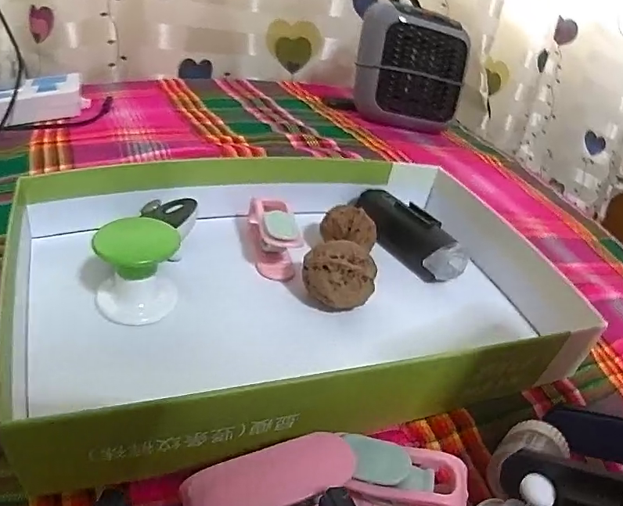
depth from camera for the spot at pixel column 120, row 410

10.1 centimetres

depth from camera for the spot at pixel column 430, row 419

16.7 centimetres

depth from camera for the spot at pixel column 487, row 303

24.3 centimetres

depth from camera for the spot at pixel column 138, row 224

17.8 centimetres

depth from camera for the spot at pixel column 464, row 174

41.3 centimetres

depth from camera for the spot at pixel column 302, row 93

53.8 centimetres

